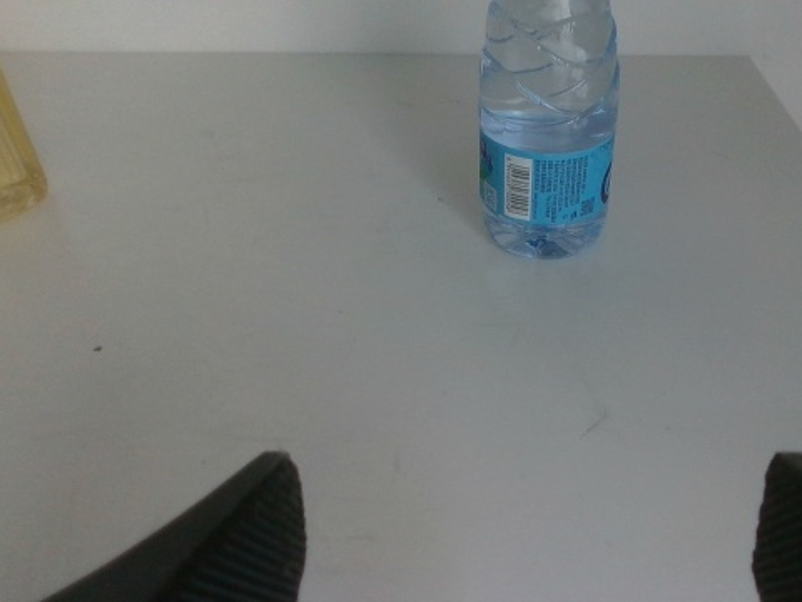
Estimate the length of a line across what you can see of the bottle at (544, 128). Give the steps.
Actual span ≈ 6.0 cm
Edge pixels: (480, 128), (614, 128)
Span in the image = 614 − 480 = 134 px
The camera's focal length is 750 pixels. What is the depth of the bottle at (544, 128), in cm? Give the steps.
Depth = focal length × actual span ÷ span in the image = 750 × 6.0 ÷ 134 = 33.6 cm
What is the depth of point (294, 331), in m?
0.330
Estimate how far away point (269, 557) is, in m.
0.102
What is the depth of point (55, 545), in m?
0.245
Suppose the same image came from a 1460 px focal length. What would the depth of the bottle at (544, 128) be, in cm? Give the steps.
Depth = focal length × actual span ÷ span in the image = 1460 × 6.0 ÷ 134 = 65.4 cm
